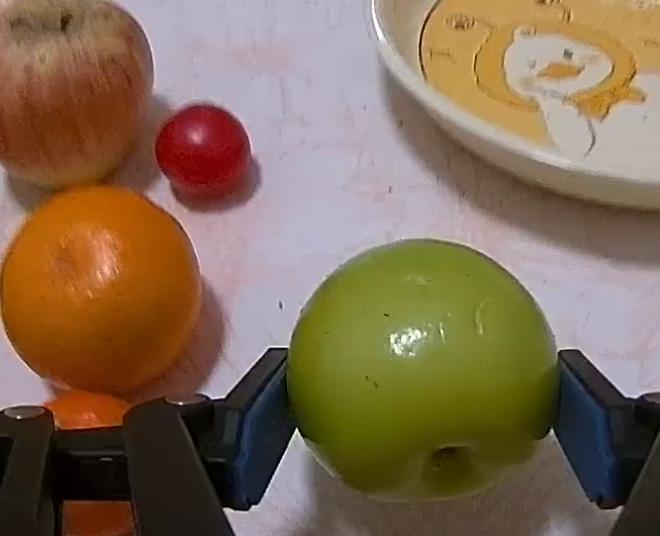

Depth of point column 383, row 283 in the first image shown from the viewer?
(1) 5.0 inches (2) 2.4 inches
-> (1) 5.0 inches
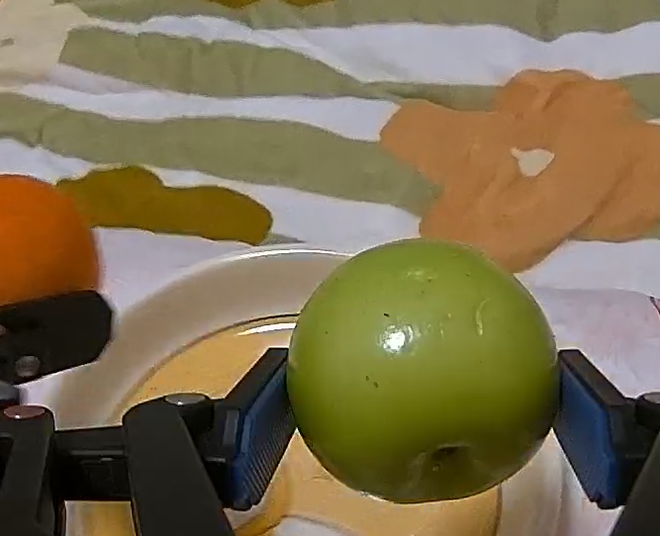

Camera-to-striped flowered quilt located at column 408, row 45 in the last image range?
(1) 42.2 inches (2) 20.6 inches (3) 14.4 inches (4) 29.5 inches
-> (4) 29.5 inches
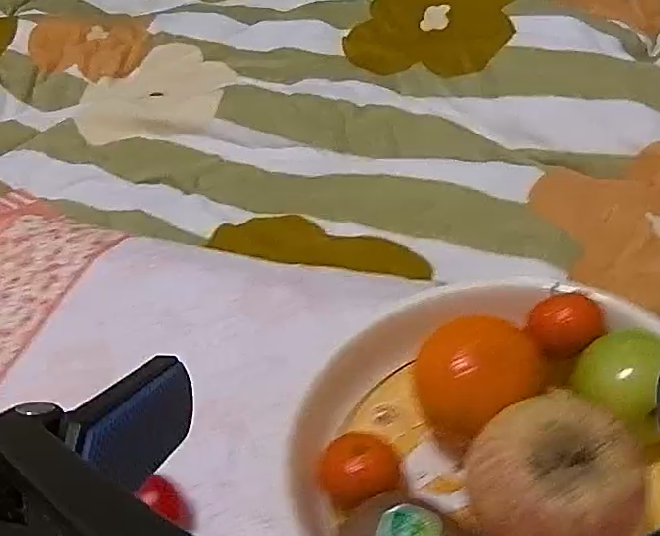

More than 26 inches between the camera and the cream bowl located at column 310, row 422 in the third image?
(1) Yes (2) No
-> (2) No
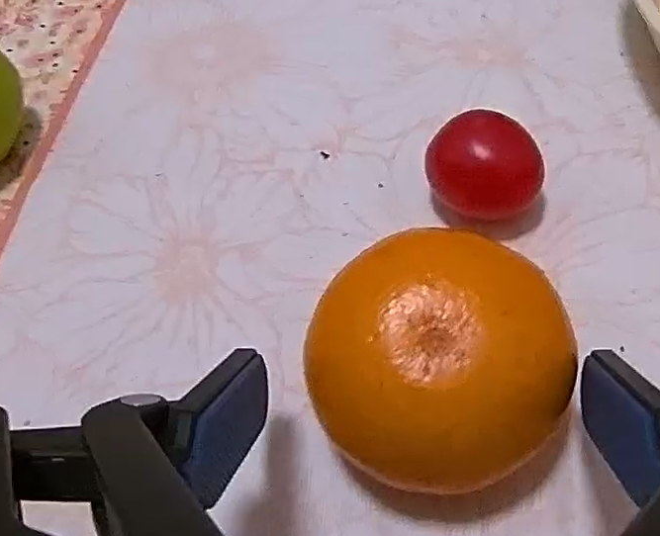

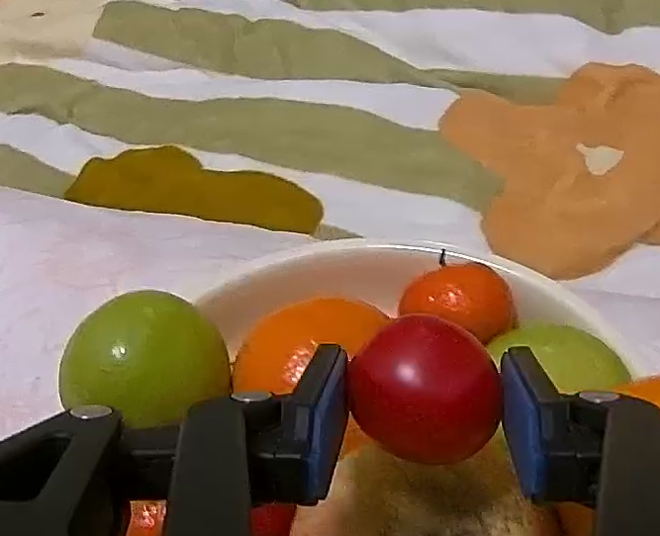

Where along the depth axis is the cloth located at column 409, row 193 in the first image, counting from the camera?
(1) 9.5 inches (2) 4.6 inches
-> (1) 9.5 inches
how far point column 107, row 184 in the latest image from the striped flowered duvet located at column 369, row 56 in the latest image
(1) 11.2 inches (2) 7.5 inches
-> (1) 11.2 inches
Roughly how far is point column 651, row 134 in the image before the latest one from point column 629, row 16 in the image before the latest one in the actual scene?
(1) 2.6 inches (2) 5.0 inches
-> (1) 2.6 inches
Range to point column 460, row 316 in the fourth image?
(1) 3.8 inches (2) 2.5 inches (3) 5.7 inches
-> (3) 5.7 inches
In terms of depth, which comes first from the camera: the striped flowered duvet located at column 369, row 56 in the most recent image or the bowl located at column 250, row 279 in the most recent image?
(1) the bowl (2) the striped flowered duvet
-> (1) the bowl
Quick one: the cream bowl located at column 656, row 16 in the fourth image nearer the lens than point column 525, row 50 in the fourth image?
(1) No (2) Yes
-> (2) Yes
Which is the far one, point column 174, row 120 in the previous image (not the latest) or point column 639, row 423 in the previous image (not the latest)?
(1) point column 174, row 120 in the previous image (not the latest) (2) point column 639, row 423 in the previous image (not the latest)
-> (1) point column 174, row 120 in the previous image (not the latest)
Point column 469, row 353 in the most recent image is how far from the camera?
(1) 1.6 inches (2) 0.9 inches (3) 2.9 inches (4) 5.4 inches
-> (4) 5.4 inches
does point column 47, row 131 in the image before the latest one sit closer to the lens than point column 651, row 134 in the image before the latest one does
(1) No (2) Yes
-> (1) No
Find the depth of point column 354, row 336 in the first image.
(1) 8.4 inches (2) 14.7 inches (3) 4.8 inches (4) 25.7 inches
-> (3) 4.8 inches
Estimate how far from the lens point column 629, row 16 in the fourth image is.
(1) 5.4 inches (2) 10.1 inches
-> (2) 10.1 inches
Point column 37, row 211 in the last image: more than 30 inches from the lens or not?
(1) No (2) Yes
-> (1) No
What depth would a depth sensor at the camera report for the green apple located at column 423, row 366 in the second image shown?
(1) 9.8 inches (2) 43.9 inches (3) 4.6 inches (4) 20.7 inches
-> (3) 4.6 inches
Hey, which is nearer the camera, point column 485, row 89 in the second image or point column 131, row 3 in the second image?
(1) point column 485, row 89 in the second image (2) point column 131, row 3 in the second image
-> (1) point column 485, row 89 in the second image
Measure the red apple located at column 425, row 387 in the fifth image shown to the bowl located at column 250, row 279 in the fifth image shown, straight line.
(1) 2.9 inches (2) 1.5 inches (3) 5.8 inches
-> (3) 5.8 inches
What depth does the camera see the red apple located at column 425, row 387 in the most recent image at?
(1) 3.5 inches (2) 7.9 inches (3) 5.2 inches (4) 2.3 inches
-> (3) 5.2 inches
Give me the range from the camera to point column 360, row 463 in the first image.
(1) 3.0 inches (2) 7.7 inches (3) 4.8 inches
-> (3) 4.8 inches
